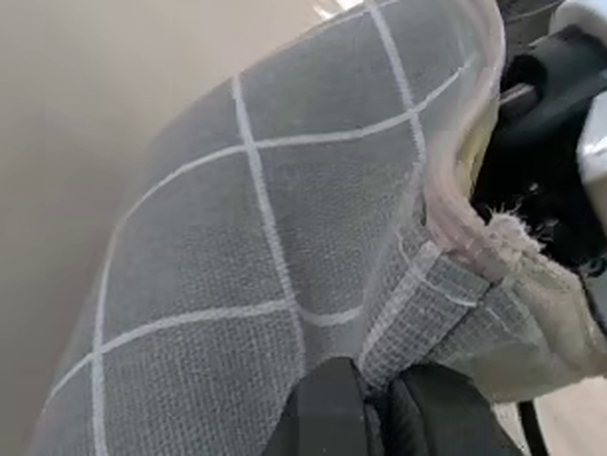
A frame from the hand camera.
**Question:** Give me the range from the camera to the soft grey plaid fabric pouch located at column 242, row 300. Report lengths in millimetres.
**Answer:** 133 mm

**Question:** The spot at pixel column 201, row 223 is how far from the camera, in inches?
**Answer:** 6 in

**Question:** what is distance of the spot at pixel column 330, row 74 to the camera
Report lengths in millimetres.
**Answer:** 165 mm

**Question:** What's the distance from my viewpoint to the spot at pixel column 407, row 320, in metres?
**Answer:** 0.09 m

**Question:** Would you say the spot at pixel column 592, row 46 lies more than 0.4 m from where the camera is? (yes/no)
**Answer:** No

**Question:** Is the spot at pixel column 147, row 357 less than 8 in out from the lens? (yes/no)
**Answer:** Yes

